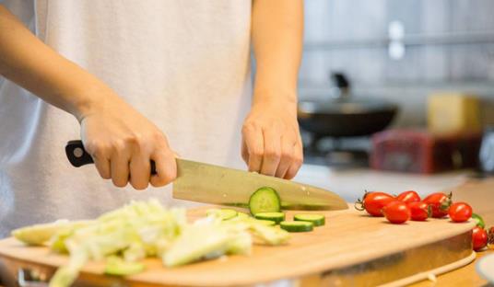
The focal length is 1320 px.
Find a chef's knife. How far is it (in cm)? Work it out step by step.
Location: (229, 185)
Endpoints: (68, 157), (347, 207)
Span in the image = √((347 − 68)² + (207 − 157)²) = 283 px
Real span ≈ 33.5 cm
Distance from the camera = focal length × real span ÷ span in the image = 1320 × 33.5 ÷ 283 = 156.3 cm
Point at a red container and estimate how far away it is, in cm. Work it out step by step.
Location: (423, 151)
Endpoints: (372, 151), (478, 151)
Span in the image = 478 − 372 = 106 px
Real span ≈ 21.4 cm
Distance from the camera = focal length × real span ÷ span in the image = 1320 × 21.4 ÷ 106 = 266.5 cm
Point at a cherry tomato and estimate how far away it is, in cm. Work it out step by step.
Location: (373, 202)
Endpoints: (355, 207), (394, 198)
Span in the image = √((394 − 355)² + (207 − 198)²) = 40 px
Real span ≈ 4.6 cm
Distance from the camera = focal length × real span ÷ span in the image = 1320 × 4.6 ÷ 40 = 151.8 cm
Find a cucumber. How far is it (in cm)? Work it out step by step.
Location: (123, 267)
Endpoints: (105, 266), (145, 268)
Span in the image = √((145 − 105)² + (268 − 266)²) = 40 px
Real span ≈ 3.7 cm
Distance from the camera = focal length × real span ÷ span in the image = 1320 × 3.7 ÷ 40 = 122.1 cm
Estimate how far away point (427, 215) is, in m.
1.50
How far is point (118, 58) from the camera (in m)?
1.64
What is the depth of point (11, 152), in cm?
164.0
